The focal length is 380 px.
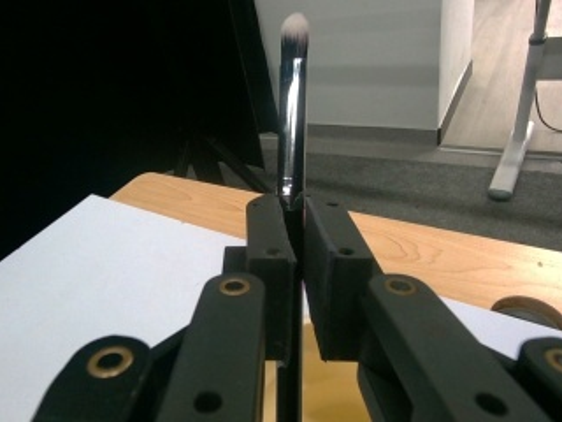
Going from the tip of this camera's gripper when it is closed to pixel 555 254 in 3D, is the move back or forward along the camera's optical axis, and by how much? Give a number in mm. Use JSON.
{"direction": "forward", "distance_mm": 227}

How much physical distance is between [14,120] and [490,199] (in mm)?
1432

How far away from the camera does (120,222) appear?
1.559ft

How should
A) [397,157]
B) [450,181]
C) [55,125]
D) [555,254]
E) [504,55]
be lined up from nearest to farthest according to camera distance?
[555,254] < [55,125] < [450,181] < [397,157] < [504,55]

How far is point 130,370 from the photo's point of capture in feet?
0.178

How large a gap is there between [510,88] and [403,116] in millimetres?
673

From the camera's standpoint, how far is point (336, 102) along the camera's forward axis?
5.831 ft

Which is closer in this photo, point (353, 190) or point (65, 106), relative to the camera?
point (65, 106)

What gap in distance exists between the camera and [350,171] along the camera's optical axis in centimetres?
163.6

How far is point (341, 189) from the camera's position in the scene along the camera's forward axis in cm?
154.6

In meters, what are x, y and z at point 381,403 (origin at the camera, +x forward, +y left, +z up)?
(0.068, -0.018, -0.034)

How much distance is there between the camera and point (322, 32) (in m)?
1.598

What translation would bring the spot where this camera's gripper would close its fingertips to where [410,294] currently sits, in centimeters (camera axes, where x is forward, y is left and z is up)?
(-4.2, -2.2, -0.9)

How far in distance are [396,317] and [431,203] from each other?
1423 millimetres

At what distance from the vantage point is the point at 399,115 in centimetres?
168.0

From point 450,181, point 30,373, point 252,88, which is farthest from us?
point 252,88

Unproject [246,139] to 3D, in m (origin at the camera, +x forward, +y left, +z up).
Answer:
(1.473, 0.134, 0.275)

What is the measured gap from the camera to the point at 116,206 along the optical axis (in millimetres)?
504

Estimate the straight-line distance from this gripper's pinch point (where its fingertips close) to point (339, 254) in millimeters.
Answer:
37

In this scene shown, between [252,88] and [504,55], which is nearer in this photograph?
[252,88]

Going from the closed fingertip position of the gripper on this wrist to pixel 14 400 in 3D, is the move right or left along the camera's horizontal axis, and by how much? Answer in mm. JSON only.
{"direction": "left", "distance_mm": 221}

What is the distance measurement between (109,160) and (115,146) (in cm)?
4.5

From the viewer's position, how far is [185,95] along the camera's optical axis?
1.270 meters

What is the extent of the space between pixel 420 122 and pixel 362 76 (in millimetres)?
313

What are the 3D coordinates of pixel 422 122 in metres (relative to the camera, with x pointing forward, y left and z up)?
(1.652, -0.595, 0.375)

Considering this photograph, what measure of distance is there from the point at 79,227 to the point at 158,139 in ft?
2.697

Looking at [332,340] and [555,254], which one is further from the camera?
[555,254]
